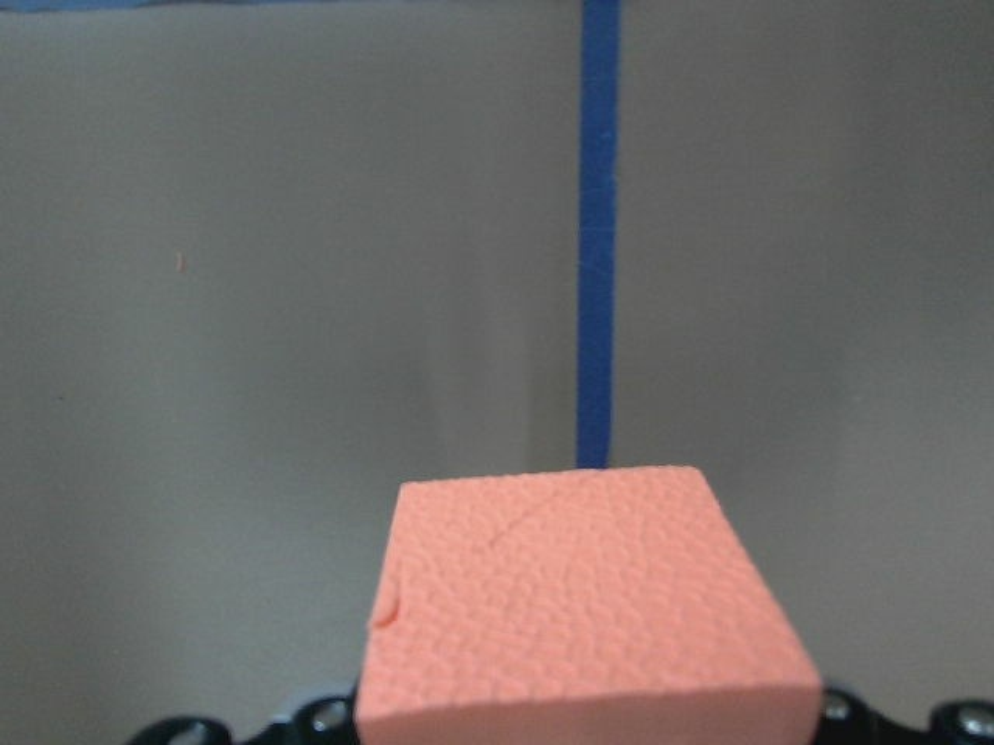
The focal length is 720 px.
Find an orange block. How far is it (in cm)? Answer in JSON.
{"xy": [575, 606], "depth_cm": 10.6}
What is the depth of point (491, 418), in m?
0.209
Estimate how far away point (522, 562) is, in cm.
11.7
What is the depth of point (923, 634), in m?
0.216
